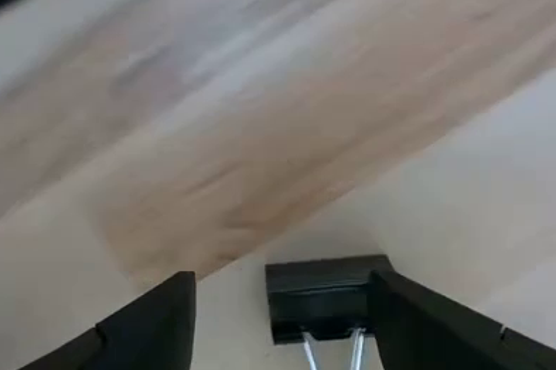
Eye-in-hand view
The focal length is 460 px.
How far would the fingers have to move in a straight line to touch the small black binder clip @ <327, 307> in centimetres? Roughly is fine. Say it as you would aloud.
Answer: one centimetre
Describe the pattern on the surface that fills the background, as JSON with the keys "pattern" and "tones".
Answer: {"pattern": "wood grain in diagonal planks", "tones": ["light beige", "tan"]}
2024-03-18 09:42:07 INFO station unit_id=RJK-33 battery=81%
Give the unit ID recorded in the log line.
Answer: RJK-33
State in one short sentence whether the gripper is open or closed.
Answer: The gripper is open.
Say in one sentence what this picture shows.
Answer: A gripper's two black fingers are positioned around a black binder clip with silver wire handles on a light wood-look surface.
